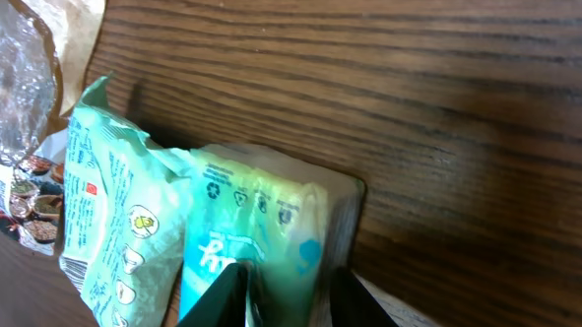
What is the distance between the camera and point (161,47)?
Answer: 0.143 m.
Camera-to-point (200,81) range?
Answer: 0.133 m.
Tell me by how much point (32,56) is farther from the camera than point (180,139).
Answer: 0.024 m.
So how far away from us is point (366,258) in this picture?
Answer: 0.101 m.
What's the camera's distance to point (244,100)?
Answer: 0.121 m.
